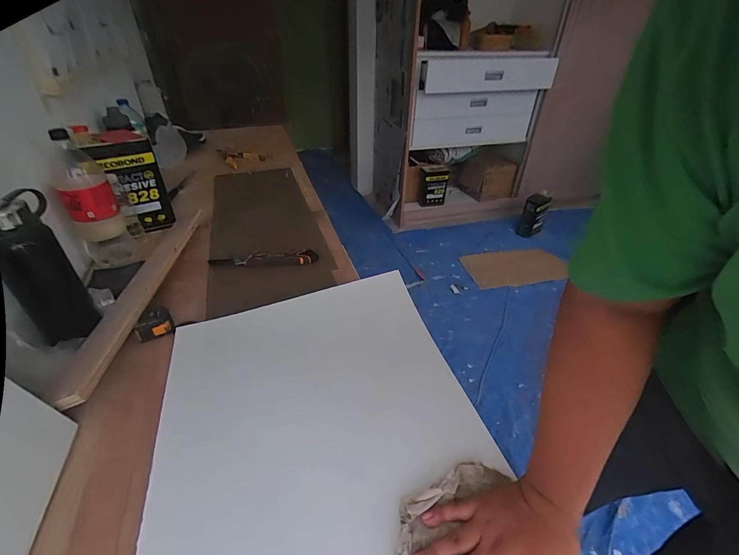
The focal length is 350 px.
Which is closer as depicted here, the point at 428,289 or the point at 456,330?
the point at 456,330

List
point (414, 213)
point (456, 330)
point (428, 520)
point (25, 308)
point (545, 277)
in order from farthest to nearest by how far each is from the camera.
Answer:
point (414, 213)
point (545, 277)
point (456, 330)
point (25, 308)
point (428, 520)

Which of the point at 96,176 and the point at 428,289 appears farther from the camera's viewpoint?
the point at 428,289

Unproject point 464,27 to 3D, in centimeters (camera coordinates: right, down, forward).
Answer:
(48.2, -126.7, 179.5)

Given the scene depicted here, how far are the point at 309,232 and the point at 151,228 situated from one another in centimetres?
45.5

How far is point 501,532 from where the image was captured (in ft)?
1.177

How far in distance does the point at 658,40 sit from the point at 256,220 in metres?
1.096

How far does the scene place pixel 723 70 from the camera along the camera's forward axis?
0.463 ft

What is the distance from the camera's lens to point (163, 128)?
1391 millimetres

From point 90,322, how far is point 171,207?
1.581ft

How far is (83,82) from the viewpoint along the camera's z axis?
904 mm

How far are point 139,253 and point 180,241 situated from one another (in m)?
0.127

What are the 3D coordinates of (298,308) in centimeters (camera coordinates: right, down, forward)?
(-13.8, 6.0, 68.8)

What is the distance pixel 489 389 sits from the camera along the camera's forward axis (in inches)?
52.09

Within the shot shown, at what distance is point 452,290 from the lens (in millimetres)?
1739

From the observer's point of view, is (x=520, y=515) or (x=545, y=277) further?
(x=545, y=277)

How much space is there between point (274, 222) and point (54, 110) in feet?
1.889

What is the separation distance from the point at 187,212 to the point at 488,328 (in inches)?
49.13

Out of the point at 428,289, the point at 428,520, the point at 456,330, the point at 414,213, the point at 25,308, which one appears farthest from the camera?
the point at 414,213

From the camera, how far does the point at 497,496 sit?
389 mm

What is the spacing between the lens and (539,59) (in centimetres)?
188.8

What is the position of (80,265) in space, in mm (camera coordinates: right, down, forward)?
(-672, -28, 826)

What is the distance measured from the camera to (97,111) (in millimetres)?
1020
